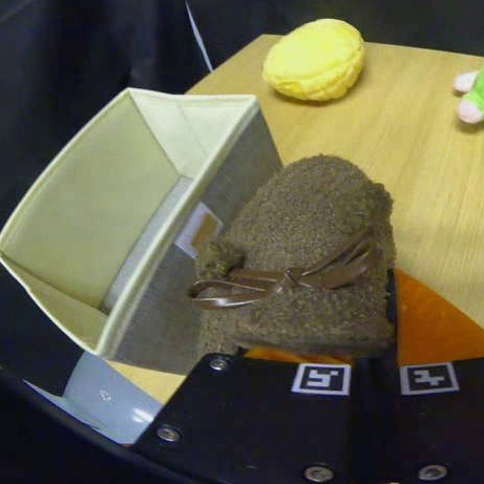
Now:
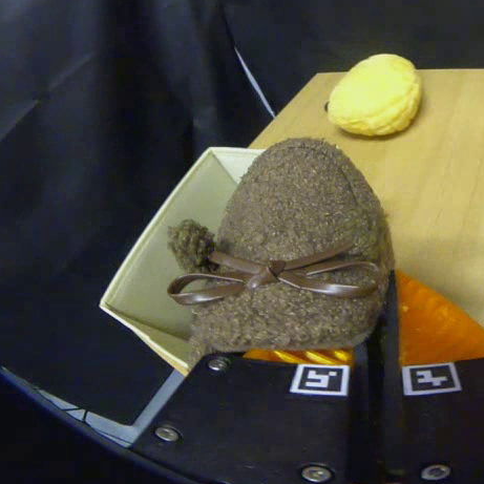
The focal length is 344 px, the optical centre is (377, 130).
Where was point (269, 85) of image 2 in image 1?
[212, 40]
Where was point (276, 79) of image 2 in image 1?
[221, 36]
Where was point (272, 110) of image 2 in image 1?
[210, 65]
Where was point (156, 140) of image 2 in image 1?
[91, 89]
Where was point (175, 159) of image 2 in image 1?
hidden
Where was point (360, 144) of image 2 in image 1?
[292, 107]
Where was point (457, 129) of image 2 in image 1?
[394, 105]
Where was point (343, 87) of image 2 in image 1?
[283, 46]
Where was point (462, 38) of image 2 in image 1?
[417, 17]
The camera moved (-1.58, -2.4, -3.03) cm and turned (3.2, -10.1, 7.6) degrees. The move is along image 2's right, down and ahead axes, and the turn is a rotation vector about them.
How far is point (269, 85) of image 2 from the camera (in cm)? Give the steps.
Same point in image 1: (212, 40)
Lens distortion: too large to triangulate
Estimated depth ≈ 117.3 cm
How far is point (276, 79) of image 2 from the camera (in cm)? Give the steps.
Same point in image 1: (221, 36)
Lens distortion: too large to triangulate
Estimated depth ≈ 114.0 cm
